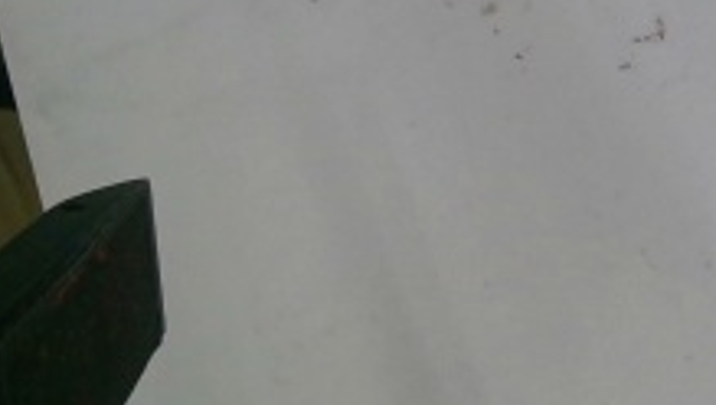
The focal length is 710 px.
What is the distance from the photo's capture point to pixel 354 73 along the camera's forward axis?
270mm

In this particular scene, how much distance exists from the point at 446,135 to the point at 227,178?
0.271 ft

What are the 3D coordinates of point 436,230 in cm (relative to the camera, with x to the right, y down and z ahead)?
(2.9, 1.0, 25.8)

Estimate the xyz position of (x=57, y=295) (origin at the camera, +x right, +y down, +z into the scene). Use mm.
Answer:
(-30, 9, 73)

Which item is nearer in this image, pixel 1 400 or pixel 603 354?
pixel 1 400

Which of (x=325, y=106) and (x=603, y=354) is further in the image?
(x=325, y=106)

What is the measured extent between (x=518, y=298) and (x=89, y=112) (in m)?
0.173

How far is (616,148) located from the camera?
10.29 inches

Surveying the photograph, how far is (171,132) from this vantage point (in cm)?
26.8

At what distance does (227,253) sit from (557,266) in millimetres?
119

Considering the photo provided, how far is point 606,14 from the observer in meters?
0.271

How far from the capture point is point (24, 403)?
0.220ft

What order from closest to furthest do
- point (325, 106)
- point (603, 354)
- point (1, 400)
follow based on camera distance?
point (1, 400) < point (603, 354) < point (325, 106)

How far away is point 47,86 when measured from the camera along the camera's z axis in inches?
10.78

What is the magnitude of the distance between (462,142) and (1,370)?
0.215 m

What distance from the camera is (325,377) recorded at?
250 mm

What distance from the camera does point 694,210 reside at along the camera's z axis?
10.08 inches

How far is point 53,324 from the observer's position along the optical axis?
2.82 inches

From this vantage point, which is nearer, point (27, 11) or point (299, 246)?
point (299, 246)

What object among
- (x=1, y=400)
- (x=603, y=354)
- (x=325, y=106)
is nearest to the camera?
(x=1, y=400)

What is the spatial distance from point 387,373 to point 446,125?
0.093 meters

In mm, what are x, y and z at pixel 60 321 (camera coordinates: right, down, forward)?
(-30, 12, 73)

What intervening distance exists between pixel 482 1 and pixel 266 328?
0.488ft
